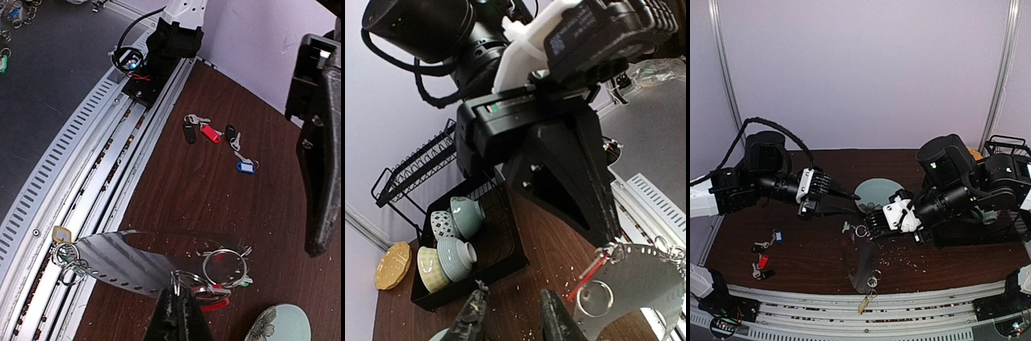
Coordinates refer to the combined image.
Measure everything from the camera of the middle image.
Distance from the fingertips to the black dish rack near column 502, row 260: 35.2 cm.
